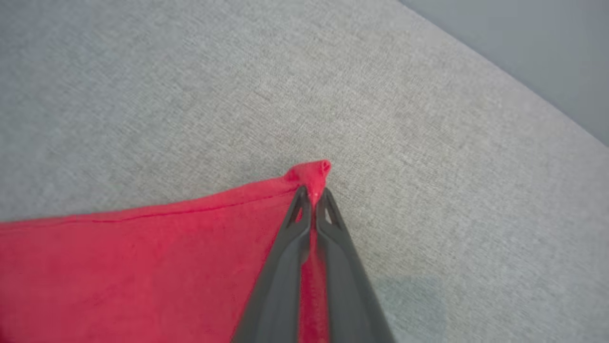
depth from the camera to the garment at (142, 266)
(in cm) around 10.6 cm
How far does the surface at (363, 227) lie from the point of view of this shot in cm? around 12.7 cm
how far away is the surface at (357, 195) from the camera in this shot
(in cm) around 12.8 cm
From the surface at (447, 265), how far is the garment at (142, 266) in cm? around 15.7 cm
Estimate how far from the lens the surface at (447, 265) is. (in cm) around 13.0 cm
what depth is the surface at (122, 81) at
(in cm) around 12.1 cm
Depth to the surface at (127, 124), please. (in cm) around 11.9 cm
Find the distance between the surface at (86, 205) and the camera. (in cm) around 11.4 cm
